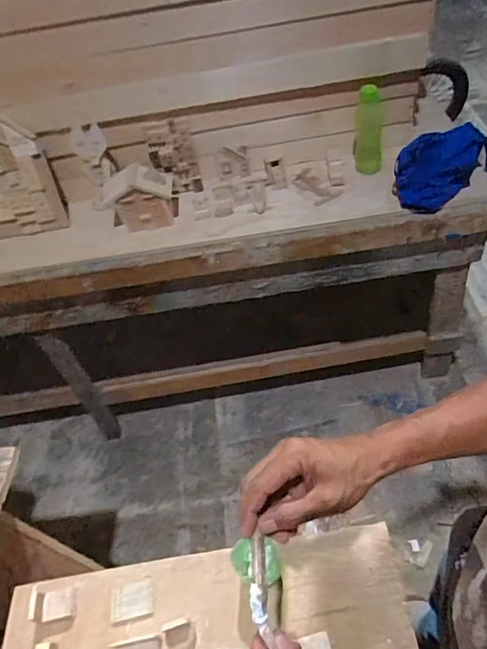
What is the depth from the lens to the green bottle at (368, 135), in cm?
125.0
